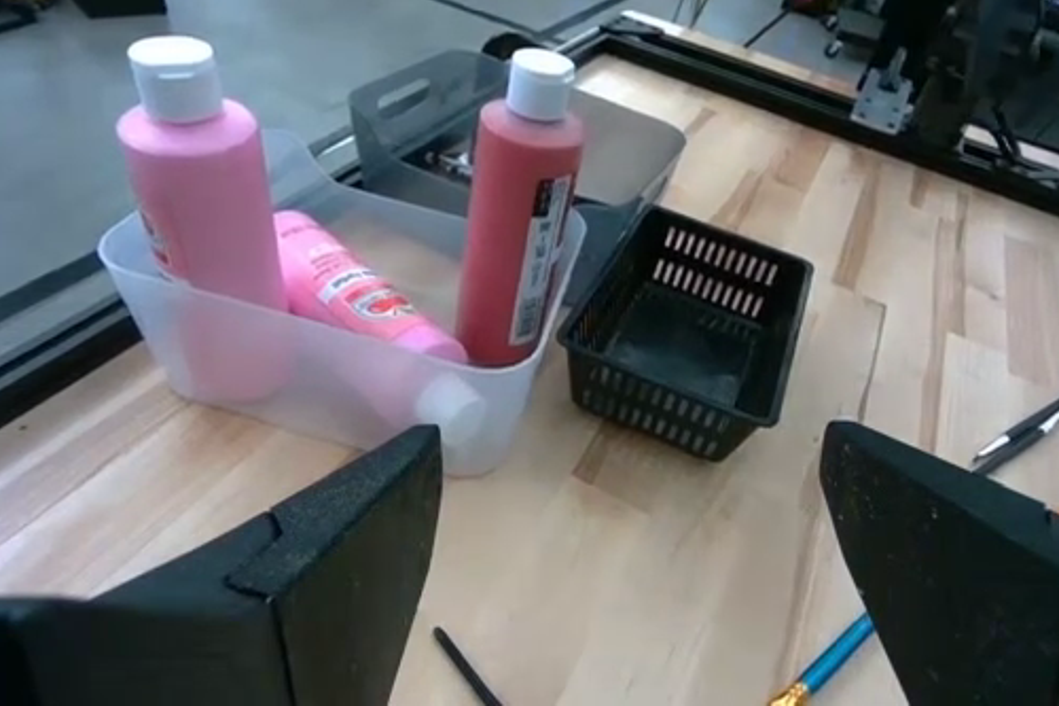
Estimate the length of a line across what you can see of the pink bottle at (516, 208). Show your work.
True size: about 4.5 cm
Edge pixels: (471, 200), (564, 217)
Size in the image = sqrt((564 - 471)^2 + (217 - 200)^2) = 95 px
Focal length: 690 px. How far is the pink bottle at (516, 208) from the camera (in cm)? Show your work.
Distance from the camera = focal length * true size / size in the image = 690 * 4.5 / 95 = 32.7 cm
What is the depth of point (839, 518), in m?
0.100
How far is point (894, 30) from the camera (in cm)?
73.6
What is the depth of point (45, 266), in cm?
167.9
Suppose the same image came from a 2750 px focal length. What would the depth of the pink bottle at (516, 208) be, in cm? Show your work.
Distance from the camera = focal length * true size / size in the image = 2750 * 4.5 / 95 = 130.3 cm
